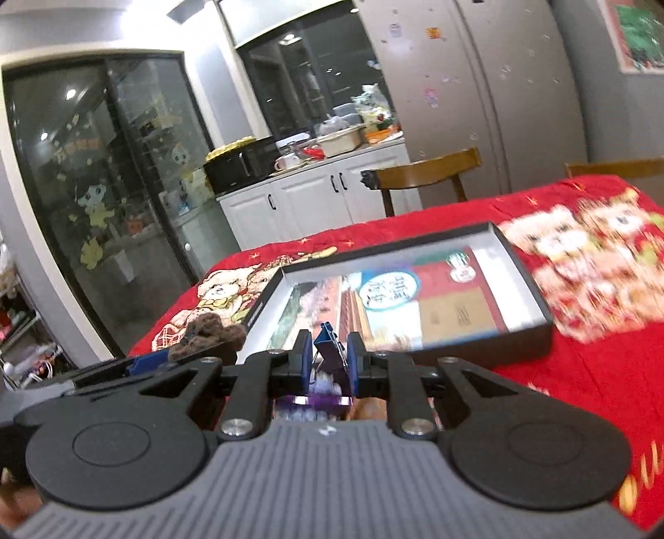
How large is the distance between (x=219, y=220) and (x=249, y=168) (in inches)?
22.27

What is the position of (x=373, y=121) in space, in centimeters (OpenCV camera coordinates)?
(27.7, -87.7, 175.7)

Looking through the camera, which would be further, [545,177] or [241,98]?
[241,98]

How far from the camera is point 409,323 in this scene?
0.998 feet

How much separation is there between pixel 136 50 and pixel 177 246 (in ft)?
4.716

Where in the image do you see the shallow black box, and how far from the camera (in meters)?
(527,344), 0.197 meters

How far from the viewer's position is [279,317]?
398 mm

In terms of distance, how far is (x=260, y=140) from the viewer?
6.407ft

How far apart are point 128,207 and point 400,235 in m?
1.659

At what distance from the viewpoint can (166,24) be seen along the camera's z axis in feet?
5.447

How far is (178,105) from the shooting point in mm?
1940

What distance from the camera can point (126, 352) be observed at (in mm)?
1355

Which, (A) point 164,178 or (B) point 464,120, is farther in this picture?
(A) point 164,178

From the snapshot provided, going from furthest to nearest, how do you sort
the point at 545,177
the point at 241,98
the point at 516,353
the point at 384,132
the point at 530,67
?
the point at 241,98
the point at 384,132
the point at 545,177
the point at 530,67
the point at 516,353

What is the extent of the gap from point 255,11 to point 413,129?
66.05 inches

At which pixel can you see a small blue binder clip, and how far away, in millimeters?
[330,338], 141 millimeters

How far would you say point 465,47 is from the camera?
0.977 metres

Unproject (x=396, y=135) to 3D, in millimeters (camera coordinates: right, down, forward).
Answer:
(398, -749, 1673)

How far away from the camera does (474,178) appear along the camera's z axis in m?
1.258
